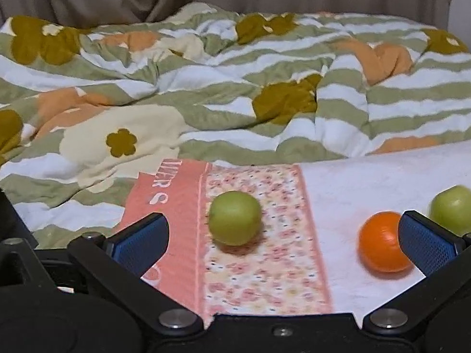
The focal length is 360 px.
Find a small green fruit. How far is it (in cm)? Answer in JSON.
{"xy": [234, 218], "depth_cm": 31.1}
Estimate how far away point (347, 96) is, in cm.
79.7
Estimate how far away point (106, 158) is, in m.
0.668
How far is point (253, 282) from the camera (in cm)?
30.1
